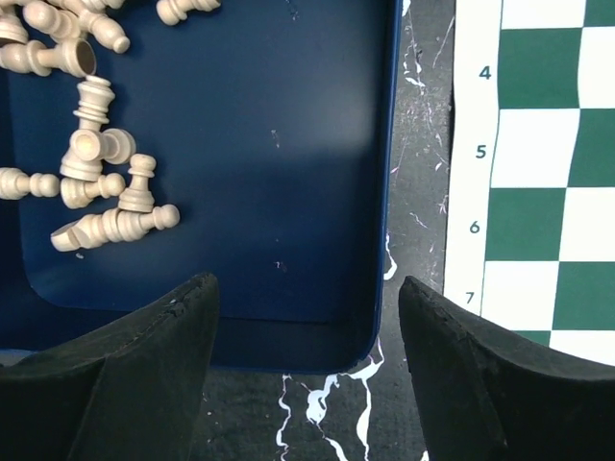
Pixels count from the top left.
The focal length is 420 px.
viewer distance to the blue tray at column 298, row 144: 204 mm.
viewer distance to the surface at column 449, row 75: 195 mm.
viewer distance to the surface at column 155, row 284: 220 mm.
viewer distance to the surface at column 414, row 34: 193 mm.
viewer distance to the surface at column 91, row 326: 208 mm.
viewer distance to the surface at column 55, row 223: 217 mm.
